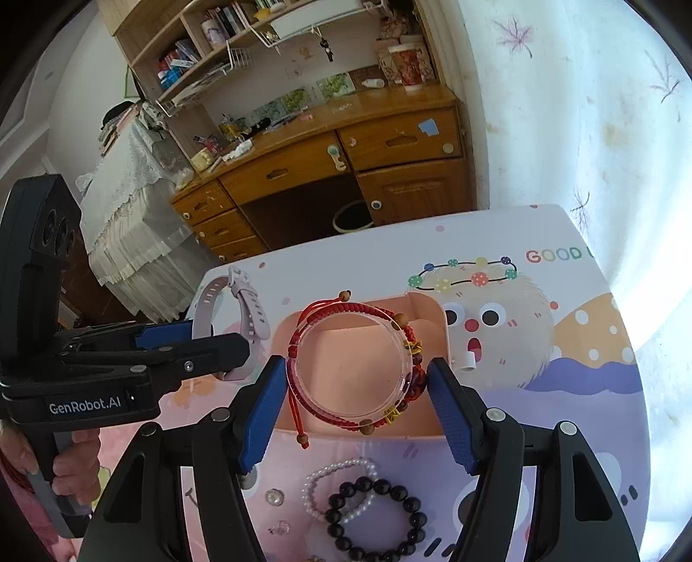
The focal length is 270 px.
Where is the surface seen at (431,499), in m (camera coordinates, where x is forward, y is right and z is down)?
(0.178, 0.065, 0.179)

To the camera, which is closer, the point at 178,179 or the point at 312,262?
the point at 312,262

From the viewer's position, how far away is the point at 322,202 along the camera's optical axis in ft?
4.307

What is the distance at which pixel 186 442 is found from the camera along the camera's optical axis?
63 mm

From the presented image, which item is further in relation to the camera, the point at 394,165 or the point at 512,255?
the point at 394,165

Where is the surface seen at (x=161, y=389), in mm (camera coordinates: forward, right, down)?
(83, -82, 39)

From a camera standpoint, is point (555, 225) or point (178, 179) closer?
point (555, 225)

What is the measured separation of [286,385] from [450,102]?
744mm

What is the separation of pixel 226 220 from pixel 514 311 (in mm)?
1104

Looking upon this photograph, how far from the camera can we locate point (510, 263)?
0.940 feet

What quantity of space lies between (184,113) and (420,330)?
1.482m

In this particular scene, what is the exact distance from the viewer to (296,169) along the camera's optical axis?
0.780m

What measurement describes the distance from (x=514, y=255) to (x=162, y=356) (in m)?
0.356

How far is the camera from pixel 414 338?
0.124 m

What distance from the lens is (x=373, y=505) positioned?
0.189 meters

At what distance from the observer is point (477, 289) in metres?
0.285

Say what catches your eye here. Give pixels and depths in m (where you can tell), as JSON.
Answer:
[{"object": "white pearl bracelet", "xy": [328, 475]}, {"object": "wooden desk", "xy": [347, 142], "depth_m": 0.682}, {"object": "curtain", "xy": [583, 107]}, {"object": "dark bead bracelet", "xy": [389, 518]}, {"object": "red braided cord bracelet", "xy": [347, 362]}, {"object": "cartoon-print table", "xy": [563, 346], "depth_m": 0.209}]

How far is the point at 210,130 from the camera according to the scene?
1.056m
